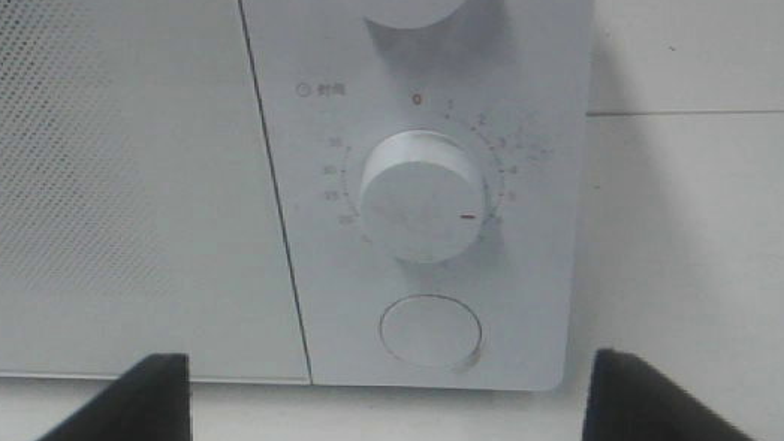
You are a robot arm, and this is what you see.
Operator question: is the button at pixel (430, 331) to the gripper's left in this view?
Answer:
No
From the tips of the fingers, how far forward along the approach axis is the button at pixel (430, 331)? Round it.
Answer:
0.13 meters.
